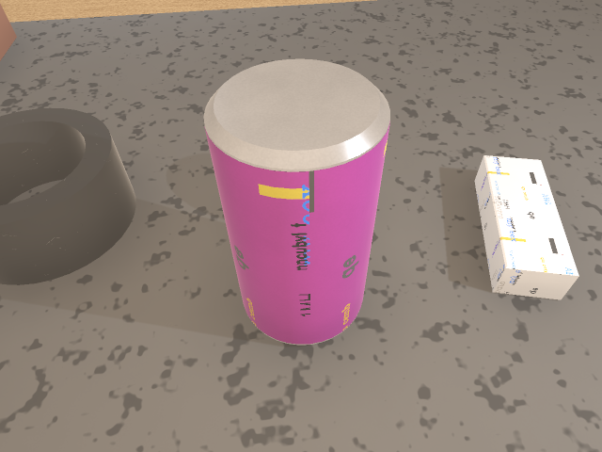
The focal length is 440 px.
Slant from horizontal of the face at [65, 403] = 0°
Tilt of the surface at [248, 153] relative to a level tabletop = 45°
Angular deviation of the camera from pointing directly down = 42°
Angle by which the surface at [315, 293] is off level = 90°
